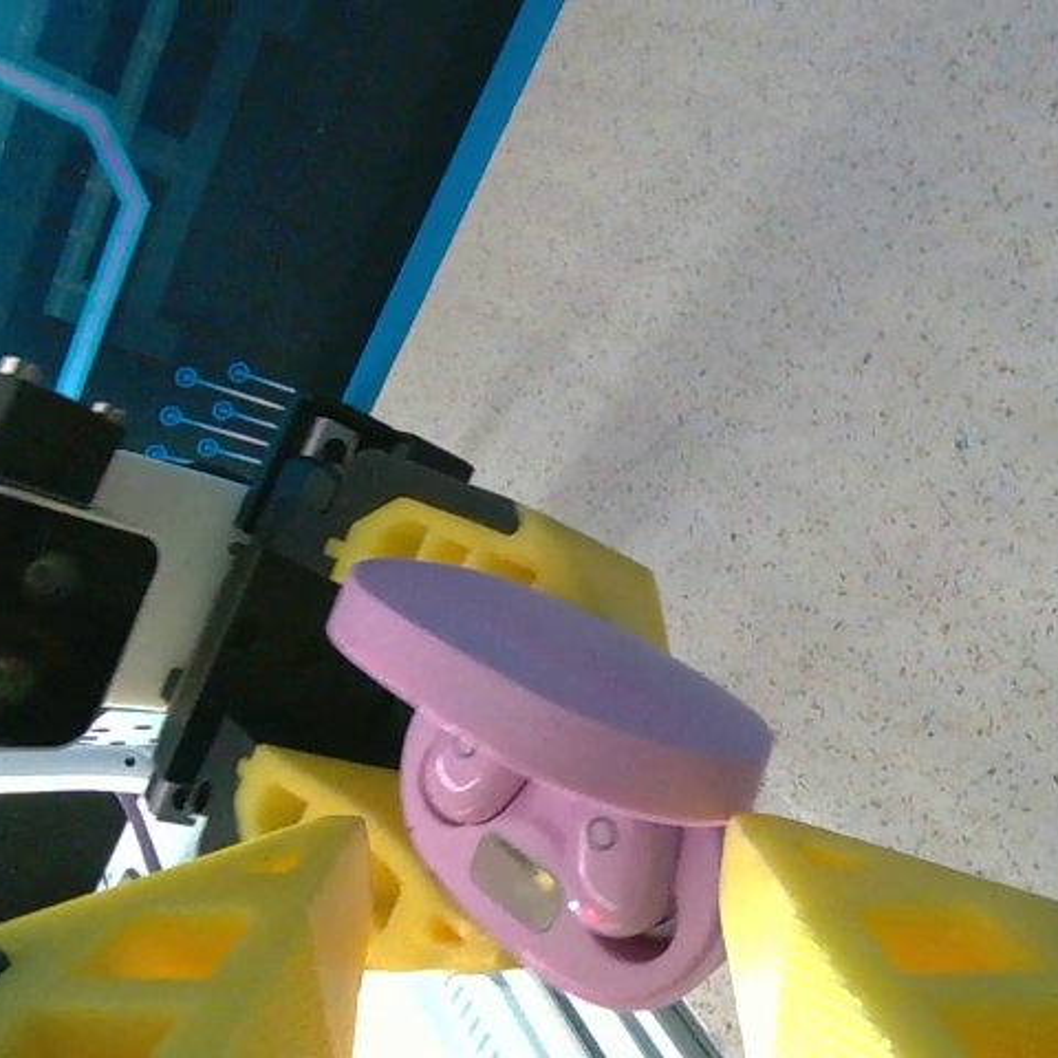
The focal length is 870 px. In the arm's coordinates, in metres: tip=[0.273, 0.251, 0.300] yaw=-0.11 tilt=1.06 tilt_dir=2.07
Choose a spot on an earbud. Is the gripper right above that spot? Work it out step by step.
Earbud: pixel (468, 787)
Going straight down, the gripper lands at: (669, 854)
Offset right in the image ≈ -0.030 m
Offset up in the image ≈ 0.009 m
Image right, in the arm's axes = (cos(yaw), sin(yaw)) = (cos(-0.11), sin(-0.11)) = (0.994, -0.110)
Image up, in the arm's axes = (-sin(yaw), cos(yaw)) = (0.110, 0.994)
Move = offset right · image right + offset up · image up = -0.030 · (0.994, -0.110) + 0.009 · (0.110, 0.994) = (-0.029, 0.012) m
Goal = tip + move = (0.273, 0.251) + (-0.029, 0.012) = (0.244, 0.263) m
Length of the move = √((-0.029)² + 0.012²) = 0.031 m
Lined up (within 0.02 m)? 0.031 ≥ 0.02, so no
